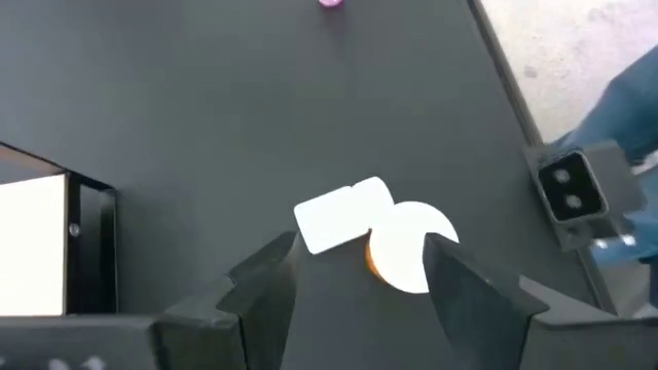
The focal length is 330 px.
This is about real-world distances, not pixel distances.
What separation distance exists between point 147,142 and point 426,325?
244 mm

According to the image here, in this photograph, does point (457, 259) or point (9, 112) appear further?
point (9, 112)

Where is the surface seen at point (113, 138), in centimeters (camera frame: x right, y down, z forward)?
(-16.9, -3.9, 25.6)

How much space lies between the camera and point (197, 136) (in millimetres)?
257

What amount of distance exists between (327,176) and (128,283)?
0.519ft

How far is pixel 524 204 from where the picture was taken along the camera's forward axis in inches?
9.74

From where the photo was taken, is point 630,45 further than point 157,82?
Yes

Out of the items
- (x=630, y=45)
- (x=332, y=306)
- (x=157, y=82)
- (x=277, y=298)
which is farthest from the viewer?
(x=630, y=45)

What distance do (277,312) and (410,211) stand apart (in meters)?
0.118

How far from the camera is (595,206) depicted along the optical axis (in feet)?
0.664

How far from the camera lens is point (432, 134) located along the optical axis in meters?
0.261

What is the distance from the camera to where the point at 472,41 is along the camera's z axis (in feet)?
0.935

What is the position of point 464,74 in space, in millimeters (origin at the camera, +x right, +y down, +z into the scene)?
(110, -95, 276)

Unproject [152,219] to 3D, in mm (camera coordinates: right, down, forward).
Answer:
(-130, 23, 240)

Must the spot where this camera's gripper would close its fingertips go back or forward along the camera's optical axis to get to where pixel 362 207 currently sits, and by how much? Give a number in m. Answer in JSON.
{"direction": "forward", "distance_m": 0.109}

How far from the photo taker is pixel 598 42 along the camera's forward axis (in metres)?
1.190

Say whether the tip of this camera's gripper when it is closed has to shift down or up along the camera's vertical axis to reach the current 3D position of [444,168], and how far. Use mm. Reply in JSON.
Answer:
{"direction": "up", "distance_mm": 34}

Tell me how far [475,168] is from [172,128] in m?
0.236

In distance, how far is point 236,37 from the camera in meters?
0.281

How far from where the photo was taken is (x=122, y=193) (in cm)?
24.4

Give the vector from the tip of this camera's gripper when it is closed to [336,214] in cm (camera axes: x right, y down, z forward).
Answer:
(-0.7, -0.2, 10.9)

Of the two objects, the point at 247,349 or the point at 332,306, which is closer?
the point at 247,349

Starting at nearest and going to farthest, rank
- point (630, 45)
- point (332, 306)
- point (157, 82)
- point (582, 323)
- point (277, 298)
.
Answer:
1. point (582, 323)
2. point (277, 298)
3. point (332, 306)
4. point (157, 82)
5. point (630, 45)

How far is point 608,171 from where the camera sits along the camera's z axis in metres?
0.199

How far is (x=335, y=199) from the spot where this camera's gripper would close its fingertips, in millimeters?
116

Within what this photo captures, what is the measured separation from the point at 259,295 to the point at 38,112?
30.2 cm

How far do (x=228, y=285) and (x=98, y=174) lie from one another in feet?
0.781
